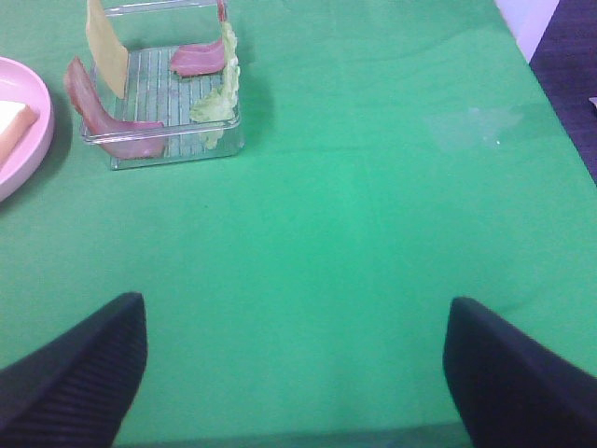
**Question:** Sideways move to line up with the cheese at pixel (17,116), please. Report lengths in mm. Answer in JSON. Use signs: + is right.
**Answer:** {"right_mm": -247}

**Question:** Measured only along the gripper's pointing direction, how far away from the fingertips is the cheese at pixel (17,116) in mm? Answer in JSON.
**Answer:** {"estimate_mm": 331}

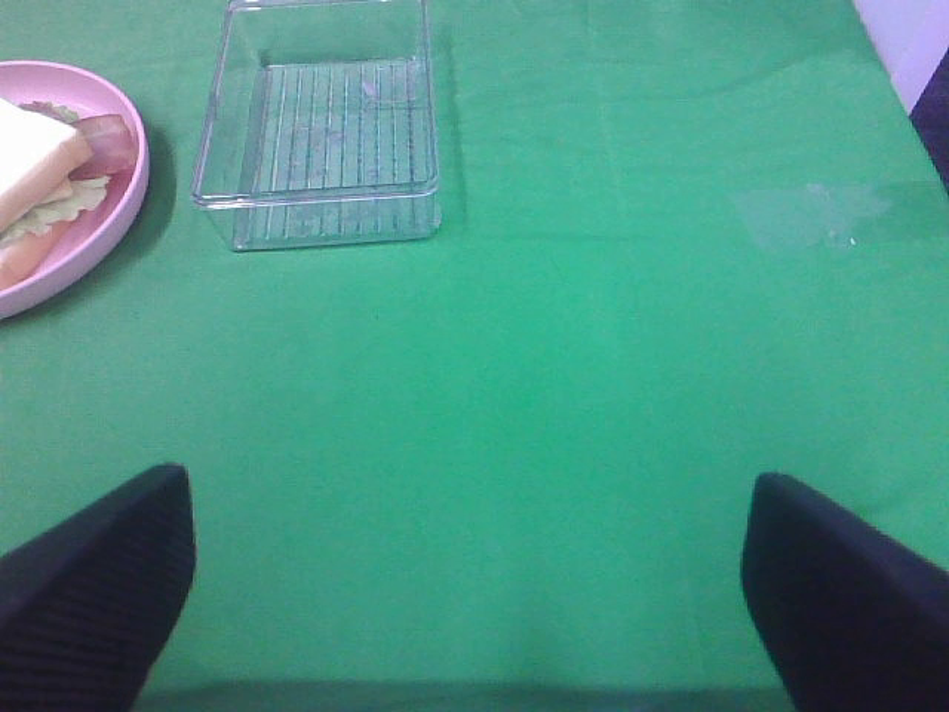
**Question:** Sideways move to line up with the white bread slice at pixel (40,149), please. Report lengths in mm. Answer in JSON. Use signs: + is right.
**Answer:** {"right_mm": -245}

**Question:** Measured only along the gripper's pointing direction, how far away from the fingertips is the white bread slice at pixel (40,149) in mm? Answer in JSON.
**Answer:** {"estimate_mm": 348}

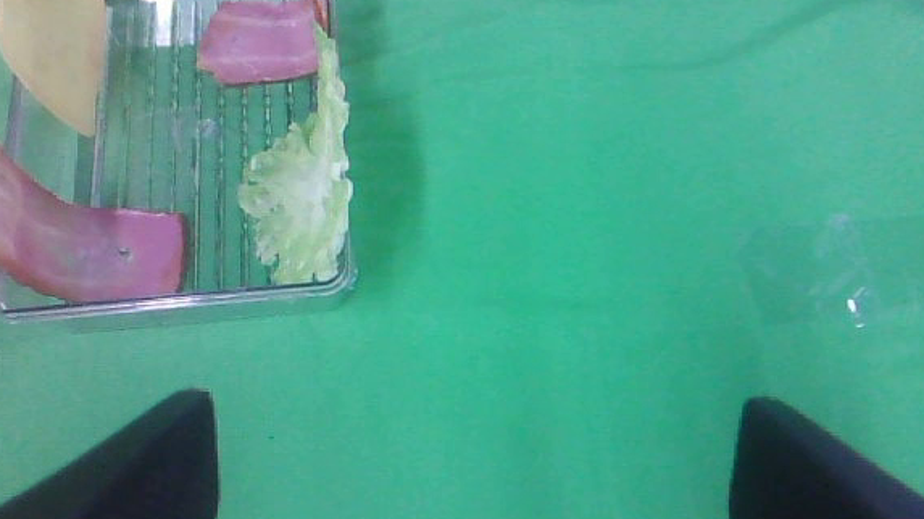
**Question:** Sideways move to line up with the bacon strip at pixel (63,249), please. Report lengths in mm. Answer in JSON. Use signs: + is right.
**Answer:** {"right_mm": -165}

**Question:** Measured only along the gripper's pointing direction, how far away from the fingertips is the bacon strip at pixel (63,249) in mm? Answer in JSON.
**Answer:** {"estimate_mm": 210}

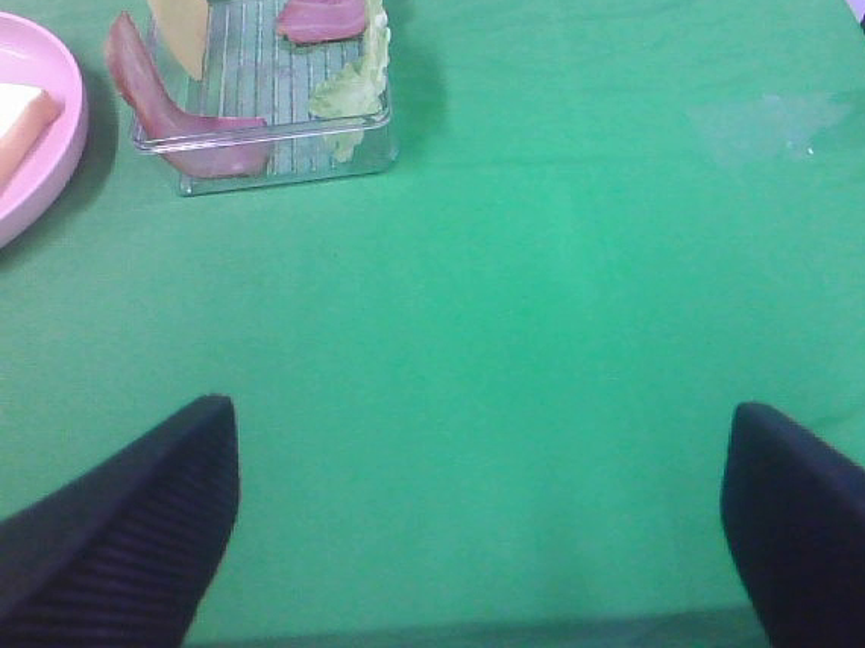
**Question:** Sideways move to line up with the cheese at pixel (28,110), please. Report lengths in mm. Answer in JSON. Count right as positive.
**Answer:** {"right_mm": -247}

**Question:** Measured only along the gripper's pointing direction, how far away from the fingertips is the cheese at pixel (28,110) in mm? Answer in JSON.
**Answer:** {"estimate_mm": 330}

